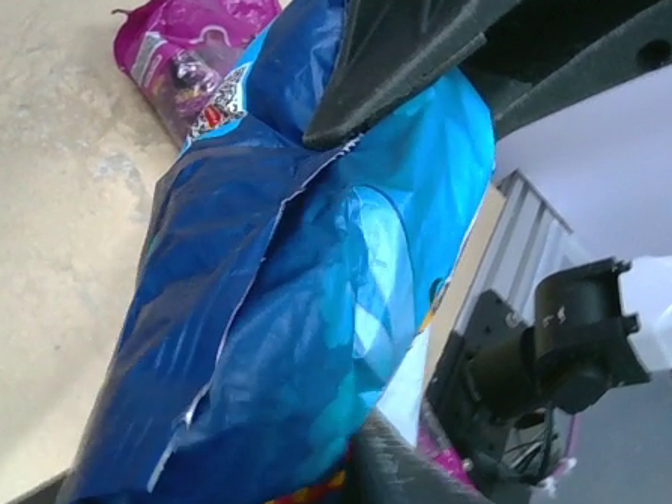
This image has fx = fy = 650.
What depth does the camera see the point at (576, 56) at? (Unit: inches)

6.3 in

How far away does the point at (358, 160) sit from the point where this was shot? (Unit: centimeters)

12.1 cm

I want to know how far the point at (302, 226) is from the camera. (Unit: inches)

4.2 in

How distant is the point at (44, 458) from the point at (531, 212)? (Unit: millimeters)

574 mm

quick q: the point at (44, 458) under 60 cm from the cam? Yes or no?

yes

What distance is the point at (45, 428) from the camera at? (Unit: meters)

0.321 m

